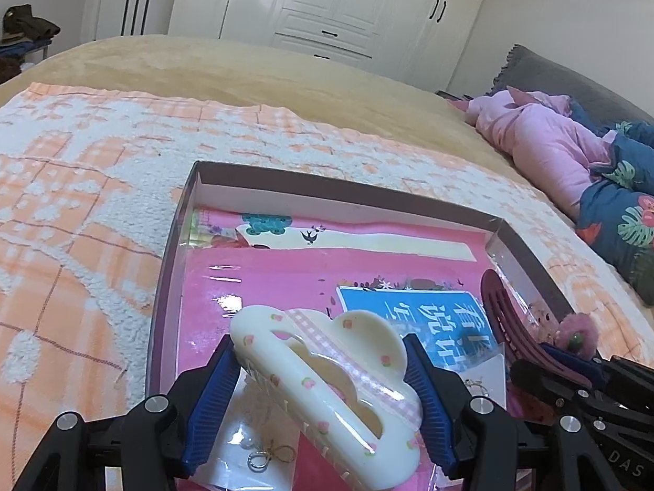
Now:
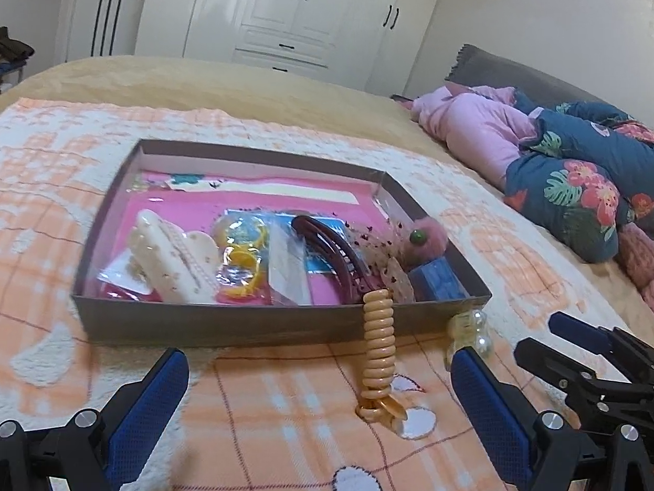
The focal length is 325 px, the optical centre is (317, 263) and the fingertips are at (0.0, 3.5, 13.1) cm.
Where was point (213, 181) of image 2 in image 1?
[307, 230]
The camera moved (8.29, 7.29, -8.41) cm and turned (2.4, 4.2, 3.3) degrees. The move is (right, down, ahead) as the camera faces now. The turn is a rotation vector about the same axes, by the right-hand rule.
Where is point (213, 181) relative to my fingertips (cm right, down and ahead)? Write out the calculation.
Match in image 1: (307, 230)
Lens distortion: too large to triangulate
Estimated depth: about 32.4 cm
Right of the camera: about -11.0 cm
Down from the camera: about -8.7 cm
From the fingertips = (right, down, depth) - fingertips = (-11.0, -8.7, 32.4) - (0.0, 3.5, 13.1) = (-11.0, -12.2, 19.3) cm
Between the fingers? no
